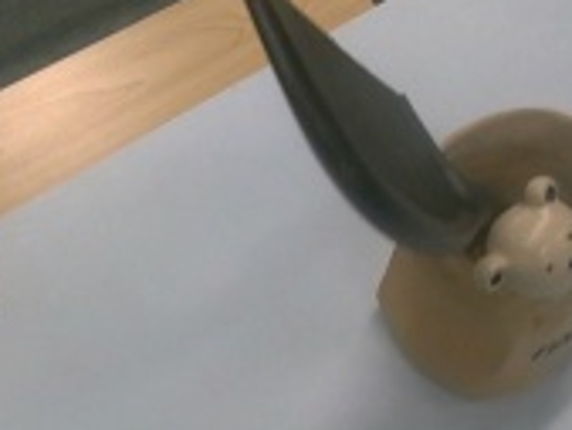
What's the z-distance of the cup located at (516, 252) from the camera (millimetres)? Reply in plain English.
Measured from the camera, the cup located at (516, 252) is 200 mm away.

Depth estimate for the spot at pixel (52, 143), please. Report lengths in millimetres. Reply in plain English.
Measured from the camera, the spot at pixel (52, 143) is 386 mm away.

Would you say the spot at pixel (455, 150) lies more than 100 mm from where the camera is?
yes

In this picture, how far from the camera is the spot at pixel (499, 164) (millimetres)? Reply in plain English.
The spot at pixel (499, 164) lies at roughly 270 mm from the camera.

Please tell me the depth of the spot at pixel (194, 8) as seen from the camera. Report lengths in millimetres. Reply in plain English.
The spot at pixel (194, 8) has a depth from the camera of 451 mm.

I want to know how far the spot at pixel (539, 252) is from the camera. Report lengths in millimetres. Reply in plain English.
From the look of it, the spot at pixel (539, 252) is 198 mm from the camera.

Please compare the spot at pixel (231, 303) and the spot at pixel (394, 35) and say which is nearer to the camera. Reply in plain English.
When the spot at pixel (231, 303) and the spot at pixel (394, 35) are compared by distance to the camera, the closer is the spot at pixel (231, 303).

